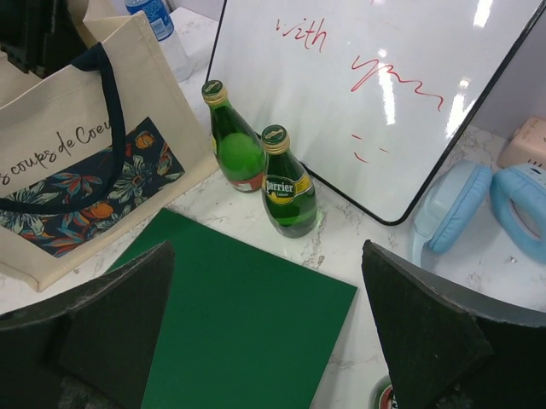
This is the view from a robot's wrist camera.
If you listed the objects in the order a Hebrew reader scans a line, which comes last, the Chang bottle at [240, 152] or the Pocari Sweat bottle at [156, 12]? The Pocari Sweat bottle.
Scanning the image like a line of Arabic text, which would you come to first, the Pocari Sweat bottle at [156, 12] or the Chang bottle at [240, 152]? The Chang bottle.
If the Pocari Sweat bottle at [156, 12] is ranked as more distant from the camera than the gold-rimmed cap at [275, 138], is that ranking wrong or correct? Correct.
